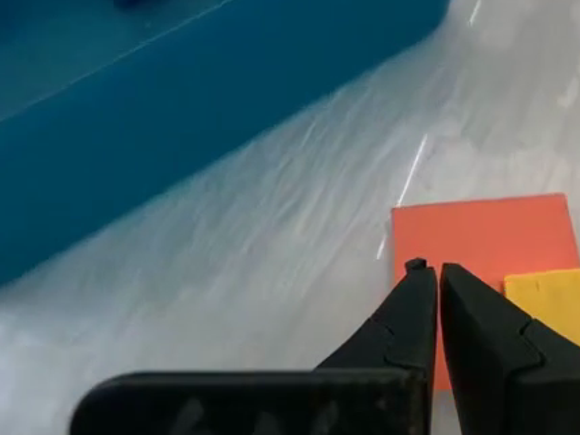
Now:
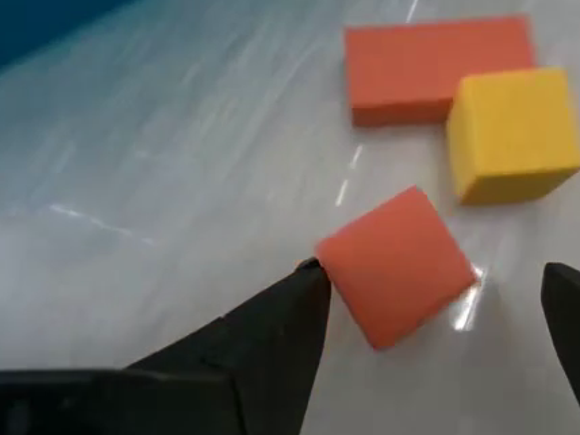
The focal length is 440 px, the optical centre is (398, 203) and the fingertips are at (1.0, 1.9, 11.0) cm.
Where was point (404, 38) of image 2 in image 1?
[445, 218]
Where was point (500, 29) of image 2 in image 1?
[540, 212]
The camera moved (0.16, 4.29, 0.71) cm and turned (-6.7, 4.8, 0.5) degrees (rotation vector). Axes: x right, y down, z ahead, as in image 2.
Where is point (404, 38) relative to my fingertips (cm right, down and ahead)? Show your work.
In image 1: (445, 218)
Lens distortion: small
Corrected for the turn = (445, 218) rotated by (6.7, -4.8, -0.5) degrees = (408, 166)
Parallax in y = 166 - 38 = 128 px
Pixels from centre = 166 - 203 = -37 px
Depth = (focal length * move down - pixels from centre * move ahead) / parallax = (440 * 4.29 - (-37) * 0.71) / 128 = (1887.6 - (-26.27)) / 128 = 1913.87 / 128 = 15.0 cm
Right of the camera = (x - centre x) * depth / focal length = (404 - 398) * 15.0 / 440 = 0.2 cm
Down from the camera = (y - centre y) * depth / focal length = (38 - 203) * 15.0 / 440 = -5.6 cm
From the fingertips = (right, down, depth) - fingertips = (0.2, -5.6, 15.0) - (1.0, 1.9, 11.0) = (-0.8, -7.5, 4.0) cm
Would the fingertips close on that exact spot? no
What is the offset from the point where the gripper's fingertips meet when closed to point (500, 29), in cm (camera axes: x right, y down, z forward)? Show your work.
In image 1: (540, 212)
Lens distortion: small
Corrected for the turn = (540, 212) rotated by (6.7, -4.8, -0.5) degrees = (501, 160)
Parallax in y = 160 - 29 = 131 px
Pixels from centre = 160 - 203 = -43 px
Depth = (focal length * move down - pixels from centre * move ahead) / parallax = (440 * 4.29 - (-43) * 0.71) / 131 = (1887.6 - (-30.53)) / 131 = 1918.13 / 131 = 14.6 cm
Right of the camera = (x - centre x) * depth / focal length = (500 - 398) * 14.6 / 440 = 3.4 cm
Down from the camera = (y - centre y) * depth / focal length = (29 - 203) * 14.6 / 440 = -5.8 cm
From the fingertips = (right, down, depth) - fingertips = (3.4, -5.8, 14.6) - (1.0, 1.9, 11.0) = (2.4, -7.7, 3.6) cm
Would the fingertips close on that exact spot? no
